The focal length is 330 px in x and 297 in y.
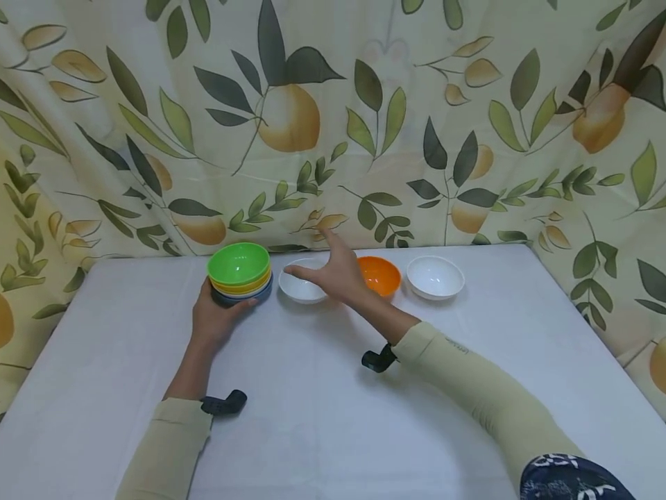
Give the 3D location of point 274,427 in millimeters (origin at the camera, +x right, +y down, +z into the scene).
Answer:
(-87, 290, 491)

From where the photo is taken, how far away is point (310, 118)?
1.732 feet

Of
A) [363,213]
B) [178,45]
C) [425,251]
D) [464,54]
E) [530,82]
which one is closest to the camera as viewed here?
[178,45]

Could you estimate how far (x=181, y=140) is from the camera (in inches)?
19.86

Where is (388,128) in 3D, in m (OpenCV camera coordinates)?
(0.090, -0.219, 0.541)

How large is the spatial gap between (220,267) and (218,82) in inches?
12.98

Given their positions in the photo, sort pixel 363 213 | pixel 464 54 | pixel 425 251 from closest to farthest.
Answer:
pixel 464 54 < pixel 363 213 < pixel 425 251

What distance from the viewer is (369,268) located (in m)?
0.674

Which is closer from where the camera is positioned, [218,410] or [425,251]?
[218,410]

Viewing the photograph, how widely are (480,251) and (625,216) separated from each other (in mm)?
281

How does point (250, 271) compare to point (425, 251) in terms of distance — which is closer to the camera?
point (250, 271)

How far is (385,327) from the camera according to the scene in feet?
1.524

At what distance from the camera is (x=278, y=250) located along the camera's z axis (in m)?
0.724

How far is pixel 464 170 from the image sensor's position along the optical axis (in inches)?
25.27

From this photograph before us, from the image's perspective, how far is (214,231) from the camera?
2.149ft

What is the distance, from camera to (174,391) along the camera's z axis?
0.469 meters

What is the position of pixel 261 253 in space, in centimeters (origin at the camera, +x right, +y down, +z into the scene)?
(-13.3, 0.6, 61.1)

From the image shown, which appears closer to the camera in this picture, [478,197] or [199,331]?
[199,331]

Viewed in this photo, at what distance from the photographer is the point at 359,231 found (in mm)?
719

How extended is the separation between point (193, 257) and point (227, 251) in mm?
191

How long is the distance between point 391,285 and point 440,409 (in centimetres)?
25.1

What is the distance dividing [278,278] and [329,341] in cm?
16.5

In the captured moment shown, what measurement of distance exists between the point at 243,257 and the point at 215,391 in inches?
10.03
